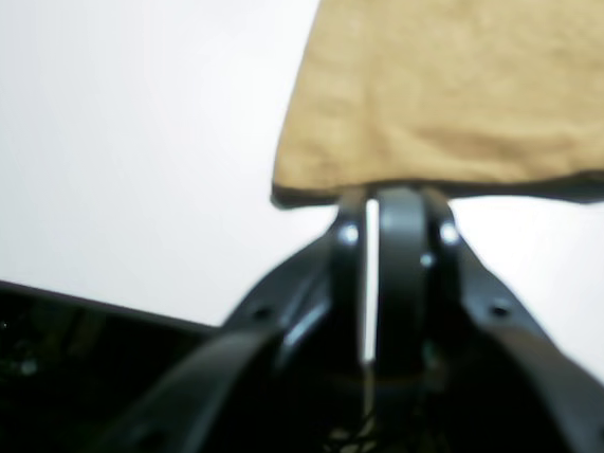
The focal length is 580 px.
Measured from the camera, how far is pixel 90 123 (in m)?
0.236

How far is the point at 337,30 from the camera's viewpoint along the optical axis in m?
0.235

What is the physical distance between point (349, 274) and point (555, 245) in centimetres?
10.4

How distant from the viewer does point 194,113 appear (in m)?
0.229

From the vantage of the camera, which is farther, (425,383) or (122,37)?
(122,37)

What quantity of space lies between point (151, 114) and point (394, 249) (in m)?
0.155

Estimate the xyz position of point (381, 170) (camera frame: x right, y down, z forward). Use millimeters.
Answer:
(28, -19, 195)

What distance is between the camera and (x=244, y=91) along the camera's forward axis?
0.230m

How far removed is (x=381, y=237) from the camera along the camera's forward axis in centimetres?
10.7

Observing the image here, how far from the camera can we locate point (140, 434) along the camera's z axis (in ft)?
0.220

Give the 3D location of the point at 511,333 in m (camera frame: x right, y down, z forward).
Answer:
(0.030, 0.015, 0.078)

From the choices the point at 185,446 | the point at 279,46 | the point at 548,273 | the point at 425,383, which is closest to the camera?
the point at 185,446

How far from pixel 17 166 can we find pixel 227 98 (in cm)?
8.1

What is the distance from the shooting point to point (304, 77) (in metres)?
0.224

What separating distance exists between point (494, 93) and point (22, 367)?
1.933ft

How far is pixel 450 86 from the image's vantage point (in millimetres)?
211

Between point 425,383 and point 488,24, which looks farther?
point 488,24

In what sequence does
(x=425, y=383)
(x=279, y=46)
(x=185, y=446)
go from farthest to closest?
(x=279, y=46)
(x=425, y=383)
(x=185, y=446)

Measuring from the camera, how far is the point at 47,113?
243 mm

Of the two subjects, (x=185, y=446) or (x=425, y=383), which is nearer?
(x=185, y=446)

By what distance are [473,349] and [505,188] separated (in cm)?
11.8

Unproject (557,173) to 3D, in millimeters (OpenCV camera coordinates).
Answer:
(86, -18, 183)

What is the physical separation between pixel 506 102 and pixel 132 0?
0.170m
